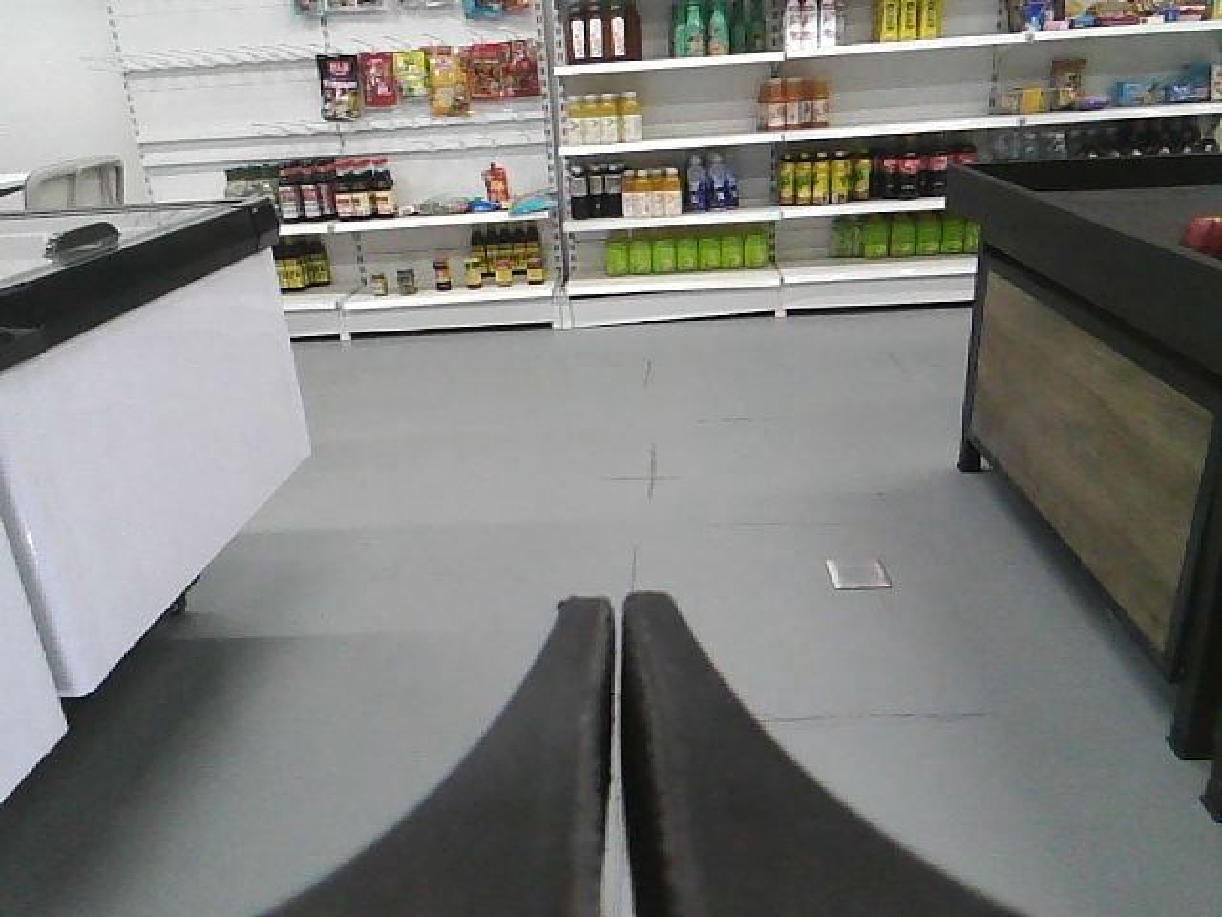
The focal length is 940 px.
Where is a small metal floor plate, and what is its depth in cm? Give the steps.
Pixel: (850, 574)
Edge pixels: (830, 576), (885, 572)
Size in the image = sqrt((885 - 830)**2 + (576 - 572)**2) = 55 px
True size ~ 11.5 cm
Depth = focal length * true size / size in the image = 940 * 11.5 / 55 = 196.5 cm
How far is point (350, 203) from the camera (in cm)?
392.9
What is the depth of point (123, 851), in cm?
138.9
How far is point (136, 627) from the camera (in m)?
1.319
